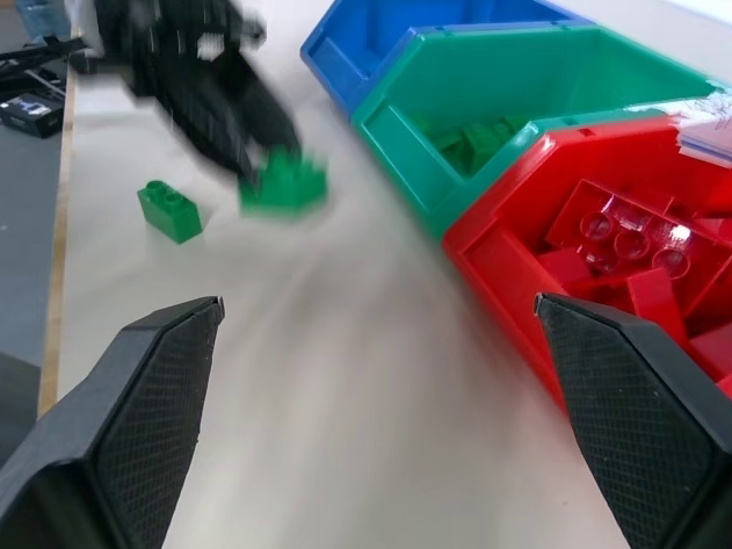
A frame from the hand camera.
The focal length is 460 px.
At what distance from the camera does pixel (x=94, y=109) appear?
(A) 21.1 cm
(B) 34.5 cm
-> (B) 34.5 cm
Depth check: which is nearer the camera, pixel (x=101, y=274) or pixel (x=708, y=297)?
(A) pixel (x=708, y=297)
(B) pixel (x=101, y=274)
-> (A) pixel (x=708, y=297)
How far is it from pixel (x=94, y=109) over to pixel (x=200, y=251)?
(A) 11.5 cm
(B) 19.0 cm
-> (B) 19.0 cm
I need to know: is pixel (x=200, y=251) over 40 cm from the camera?
(A) Yes
(B) No
-> (B) No
Tell me the distance from the viewpoint to pixel (x=190, y=42).
(A) 43.9 cm
(B) 96.4 cm
(C) 20.0 cm
-> (C) 20.0 cm
Given 10 cm, is pixel (x=272, y=274) nearer the camera than that?
(A) No
(B) Yes
-> (A) No
